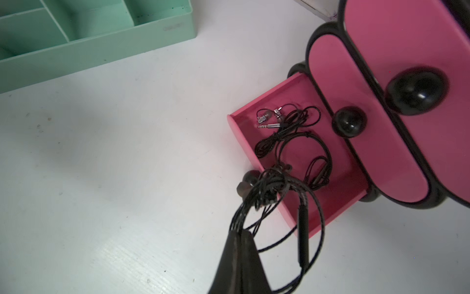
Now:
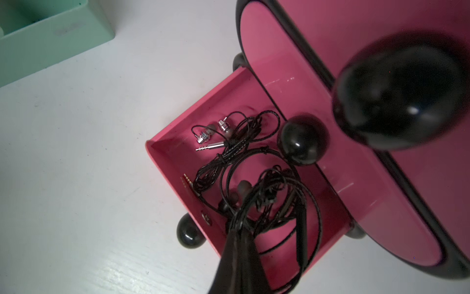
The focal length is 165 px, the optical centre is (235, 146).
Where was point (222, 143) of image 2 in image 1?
[278, 125]
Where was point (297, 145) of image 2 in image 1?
[347, 123]
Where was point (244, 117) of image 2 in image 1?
[295, 109]
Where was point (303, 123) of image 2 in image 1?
[352, 110]
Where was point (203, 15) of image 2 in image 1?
[263, 29]
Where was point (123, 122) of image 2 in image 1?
[200, 100]
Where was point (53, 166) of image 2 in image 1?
[148, 126]
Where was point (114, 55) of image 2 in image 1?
[196, 50]
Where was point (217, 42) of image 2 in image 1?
[273, 51]
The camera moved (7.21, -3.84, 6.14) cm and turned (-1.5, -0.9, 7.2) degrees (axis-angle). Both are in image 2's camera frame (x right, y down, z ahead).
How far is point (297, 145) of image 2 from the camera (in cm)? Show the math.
Same point in image 1: (347, 123)
Lens distortion: small
Without the rotation = (347, 123) rotated by (1.5, 0.9, -7.2) degrees = (347, 104)
Parallax in x = 347 - 297 = 50 px
Pixels from centre = 347 - 235 = 112 px
Depth = (focal length × move right - pixels from centre × move ahead) / parallax = (165 × 7.21 - 112 × 6.14) / 50 = (1189.65 - 687.68) / 50 = 501.97 / 50 = 10.0 cm
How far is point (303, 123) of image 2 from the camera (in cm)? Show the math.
Same point in image 1: (352, 110)
Lens distortion: small
Without the rotation = (352, 110) rotated by (1.5, 0.9, -7.2) degrees = (351, 90)
Parallax in x = 351 - 303 = 48 px
Pixels from centre = 351 - 235 = 116 px
Depth = (focal length × move right - pixels from centre × move ahead) / parallax = (165 × 7.21 - 116 × 6.14) / 48 = (1189.65 - 712.24) / 48 = 477.41 / 48 = 9.9 cm
